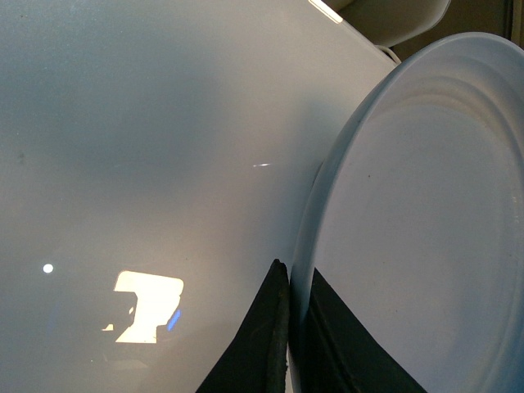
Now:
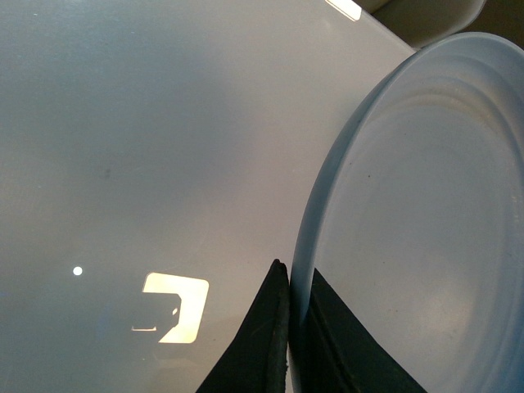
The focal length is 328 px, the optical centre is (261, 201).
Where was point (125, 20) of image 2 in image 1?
out of view
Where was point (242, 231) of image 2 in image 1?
[197, 228]
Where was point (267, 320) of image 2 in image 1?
on the gripper
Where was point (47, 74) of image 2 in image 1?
out of view
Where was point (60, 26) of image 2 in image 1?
out of view
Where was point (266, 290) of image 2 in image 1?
on the gripper
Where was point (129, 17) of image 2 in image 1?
out of view
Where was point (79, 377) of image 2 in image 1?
out of view
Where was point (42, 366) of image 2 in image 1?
out of view
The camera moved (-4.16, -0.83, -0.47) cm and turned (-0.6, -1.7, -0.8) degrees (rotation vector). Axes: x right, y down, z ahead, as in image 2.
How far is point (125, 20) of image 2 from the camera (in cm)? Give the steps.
In image 1: out of view, so can't triangulate
Depth by eye ≈ 32.5 cm
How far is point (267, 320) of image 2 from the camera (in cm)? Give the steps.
In image 1: it moves with the camera, so can't triangulate
Depth by eye ≈ 7.3 cm
